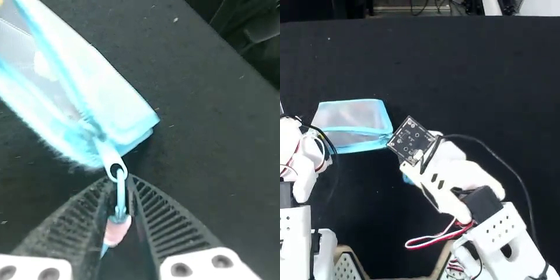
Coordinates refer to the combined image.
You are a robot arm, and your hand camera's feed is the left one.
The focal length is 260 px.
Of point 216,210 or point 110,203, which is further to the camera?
point 216,210

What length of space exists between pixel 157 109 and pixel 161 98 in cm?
1.9

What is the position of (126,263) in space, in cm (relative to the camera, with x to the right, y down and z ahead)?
(-1.2, 10.9, 23.4)

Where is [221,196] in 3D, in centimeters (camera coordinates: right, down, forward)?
(9.3, 6.4, 30.2)

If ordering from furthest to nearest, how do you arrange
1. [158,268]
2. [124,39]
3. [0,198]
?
[124,39]
[0,198]
[158,268]

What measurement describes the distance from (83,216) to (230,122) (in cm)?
30.1

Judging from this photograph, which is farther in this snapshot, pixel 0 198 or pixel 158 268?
pixel 0 198

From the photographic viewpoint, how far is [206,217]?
0.284 meters

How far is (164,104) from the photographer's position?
32.9cm

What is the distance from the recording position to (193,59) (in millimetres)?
383

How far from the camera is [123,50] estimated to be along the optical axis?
341 millimetres

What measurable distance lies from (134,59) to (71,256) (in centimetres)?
29.7

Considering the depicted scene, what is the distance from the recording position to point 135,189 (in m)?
0.119

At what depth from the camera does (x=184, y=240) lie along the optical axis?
0.287 ft

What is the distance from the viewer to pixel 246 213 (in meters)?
0.304

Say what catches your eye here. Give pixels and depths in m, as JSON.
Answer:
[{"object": "slider", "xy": [105, 153], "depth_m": 0.146}]

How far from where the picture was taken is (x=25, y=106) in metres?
0.152

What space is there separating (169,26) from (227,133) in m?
0.182
